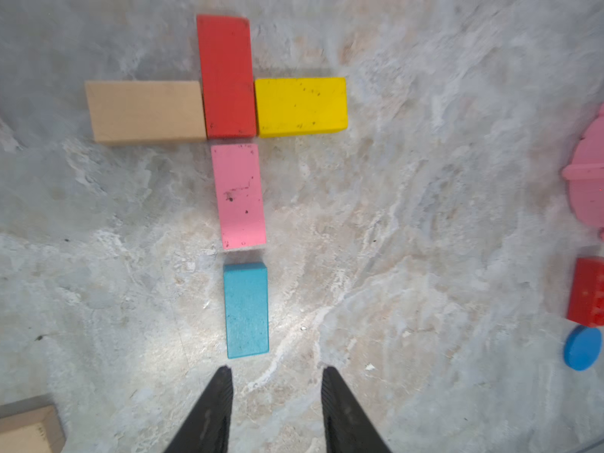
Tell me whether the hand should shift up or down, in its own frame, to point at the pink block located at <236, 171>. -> up
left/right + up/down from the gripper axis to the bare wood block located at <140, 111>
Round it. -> left: 8 centimetres; up: 8 centimetres
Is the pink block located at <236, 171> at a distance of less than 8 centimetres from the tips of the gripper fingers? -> no
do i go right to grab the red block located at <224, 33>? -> no
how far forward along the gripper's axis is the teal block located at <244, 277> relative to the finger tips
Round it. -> 8 centimetres
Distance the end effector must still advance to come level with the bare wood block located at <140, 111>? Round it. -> 9 centimetres
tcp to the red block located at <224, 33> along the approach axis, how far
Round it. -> 11 centimetres
